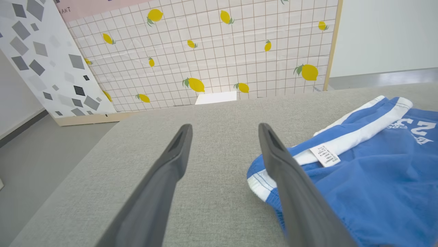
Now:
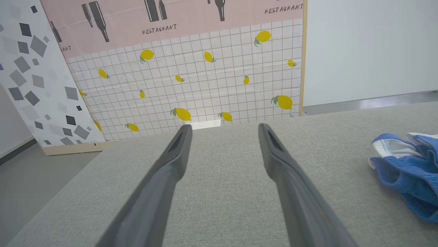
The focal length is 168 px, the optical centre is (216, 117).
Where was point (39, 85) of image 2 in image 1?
[42, 53]
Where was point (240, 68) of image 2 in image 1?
[262, 31]
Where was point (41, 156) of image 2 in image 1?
[54, 127]
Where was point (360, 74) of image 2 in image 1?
[396, 42]
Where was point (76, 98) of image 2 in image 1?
[82, 67]
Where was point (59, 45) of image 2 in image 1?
[57, 6]
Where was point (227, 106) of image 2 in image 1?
[244, 76]
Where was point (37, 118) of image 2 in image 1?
[45, 88]
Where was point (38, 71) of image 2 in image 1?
[39, 38]
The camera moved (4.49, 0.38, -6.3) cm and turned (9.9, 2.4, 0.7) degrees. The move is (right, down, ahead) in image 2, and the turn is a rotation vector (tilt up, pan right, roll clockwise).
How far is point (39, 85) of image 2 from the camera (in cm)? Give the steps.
Same point in image 1: (42, 53)
Lens distortion: too large to triangulate
Estimated depth: about 97.6 cm
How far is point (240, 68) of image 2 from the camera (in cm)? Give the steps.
Same point in image 1: (262, 31)
Lens distortion: small
Without the rotation = (262, 31) rotated by (-9.9, -2.4, -0.7) degrees = (251, 65)
Shift in x = 251 - 240 = 11 px
Pixels from centre = 251 - 216 = 35 px
Depth = (focal length * move right - pixels from centre * move ahead) / shift = (168 * 4.49 - 35 * (-6.3)) / 11 = (754.32 - (-220.5)) / 11 = 974.82 / 11 = 88.6 cm
